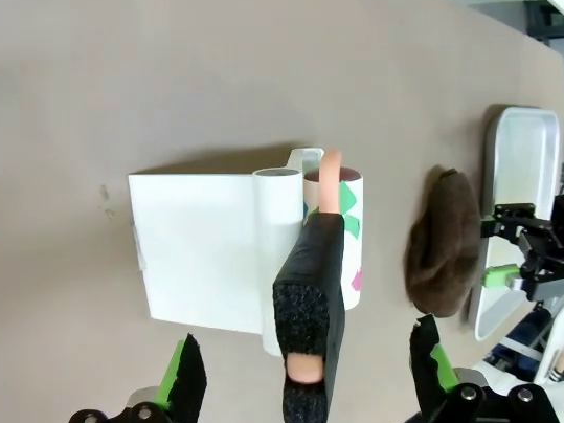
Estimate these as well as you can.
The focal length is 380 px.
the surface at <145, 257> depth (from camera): 23.9 cm
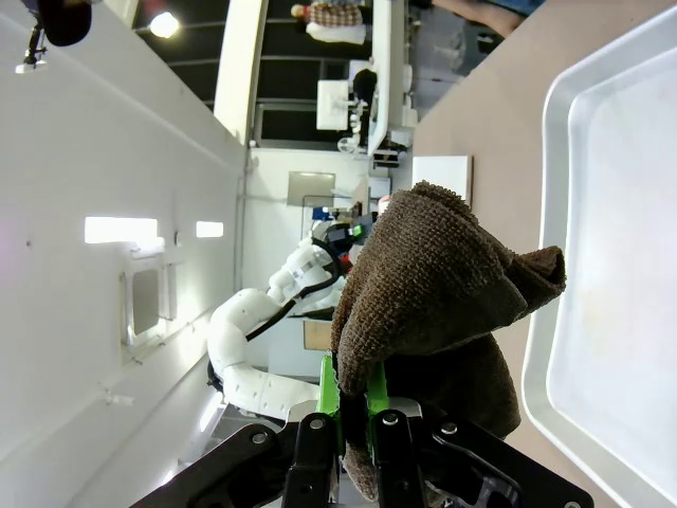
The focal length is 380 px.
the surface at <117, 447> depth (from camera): 225.8 cm
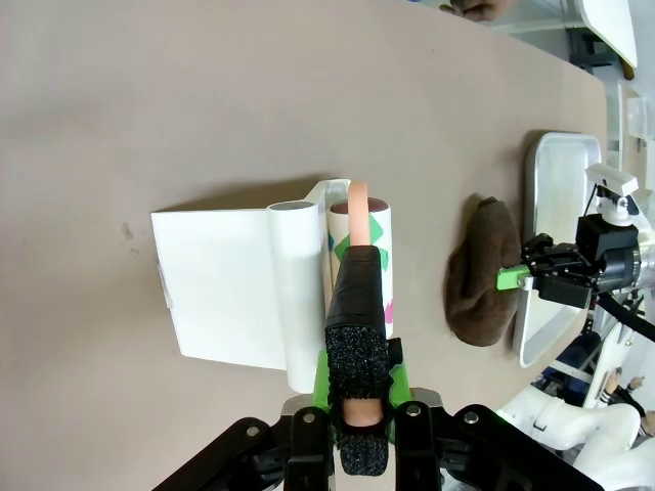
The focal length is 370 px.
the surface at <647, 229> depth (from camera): 31.7 cm
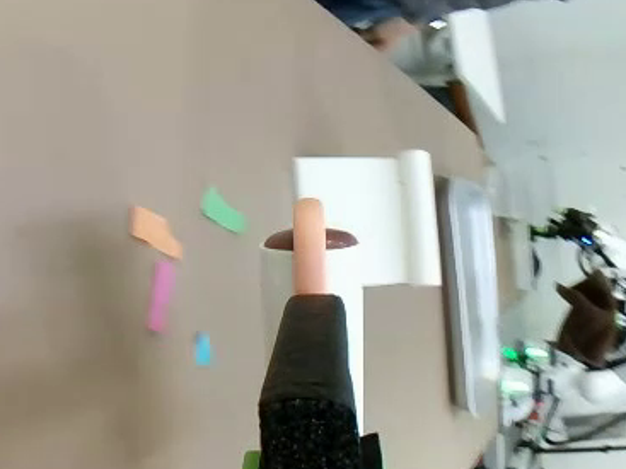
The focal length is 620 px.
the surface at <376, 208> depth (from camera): 49.5 cm
